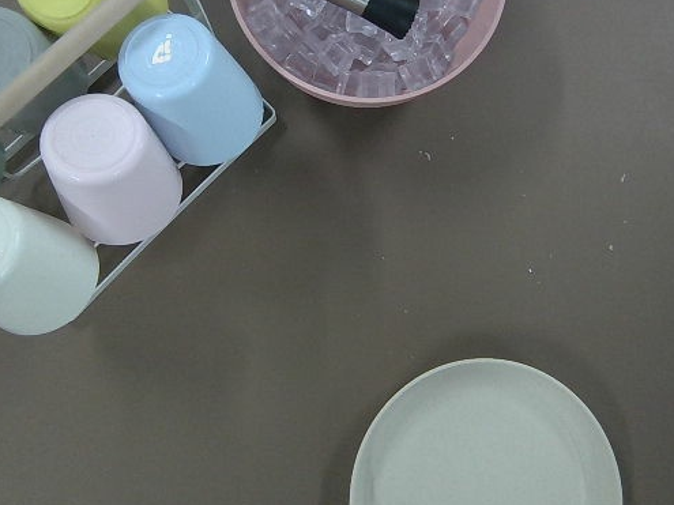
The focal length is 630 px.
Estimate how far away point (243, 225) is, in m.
0.501
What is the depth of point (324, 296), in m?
0.496
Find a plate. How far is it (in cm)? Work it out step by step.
Location: (485, 434)
Endpoints: (365, 434), (605, 434)
Size in pixels = 605 - 365 = 240 px
True size ~ 17.7 cm
Distance = focal length * true size / size in pixels = 630 * 17.7 / 240 = 46.5 cm
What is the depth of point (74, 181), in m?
0.339
